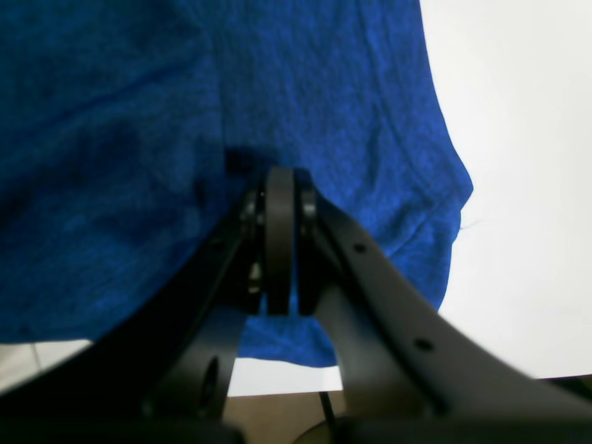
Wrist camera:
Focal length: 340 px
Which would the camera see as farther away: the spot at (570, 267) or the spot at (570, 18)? spot at (570, 267)
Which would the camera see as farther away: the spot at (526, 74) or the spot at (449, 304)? spot at (449, 304)
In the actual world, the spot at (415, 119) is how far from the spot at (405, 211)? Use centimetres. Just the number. 3.9
